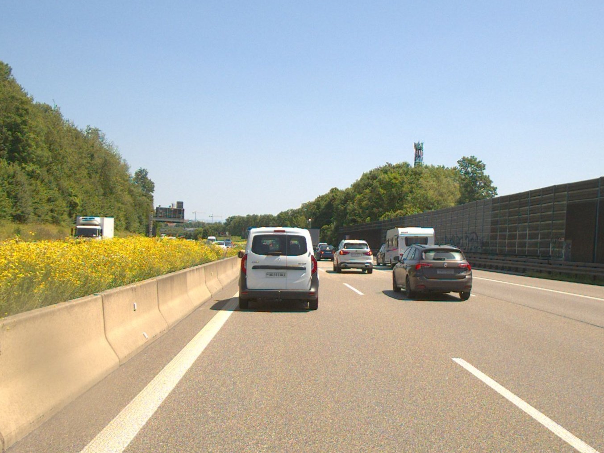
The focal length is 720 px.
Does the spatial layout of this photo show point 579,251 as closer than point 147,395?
No

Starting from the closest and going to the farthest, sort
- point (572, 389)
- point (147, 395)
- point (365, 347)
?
point (147, 395) → point (572, 389) → point (365, 347)

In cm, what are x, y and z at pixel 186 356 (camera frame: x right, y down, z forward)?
(-153, 165, 955)

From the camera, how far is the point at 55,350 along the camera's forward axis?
669 cm

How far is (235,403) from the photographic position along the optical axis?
269 inches

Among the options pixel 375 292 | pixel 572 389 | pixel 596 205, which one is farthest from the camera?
pixel 596 205

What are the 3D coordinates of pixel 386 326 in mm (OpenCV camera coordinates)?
(1541, 1752, 13148)

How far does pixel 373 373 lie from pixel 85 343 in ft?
10.7

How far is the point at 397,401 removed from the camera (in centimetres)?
693

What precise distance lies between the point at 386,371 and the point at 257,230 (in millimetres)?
7077

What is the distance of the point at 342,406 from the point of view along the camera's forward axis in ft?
22.1

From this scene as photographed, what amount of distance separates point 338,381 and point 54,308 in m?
3.08

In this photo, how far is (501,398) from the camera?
7103 mm

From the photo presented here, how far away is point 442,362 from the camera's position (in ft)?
30.5

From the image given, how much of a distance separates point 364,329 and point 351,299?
670 centimetres

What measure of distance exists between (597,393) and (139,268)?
678cm

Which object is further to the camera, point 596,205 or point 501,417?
point 596,205

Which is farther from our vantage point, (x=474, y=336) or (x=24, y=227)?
(x=24, y=227)

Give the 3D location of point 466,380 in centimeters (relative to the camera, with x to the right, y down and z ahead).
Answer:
(188, 167, 819)

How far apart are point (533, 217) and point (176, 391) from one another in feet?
134

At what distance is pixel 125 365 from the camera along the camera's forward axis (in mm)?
8755

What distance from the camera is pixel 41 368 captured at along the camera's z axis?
6293 millimetres

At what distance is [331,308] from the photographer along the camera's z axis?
16909mm
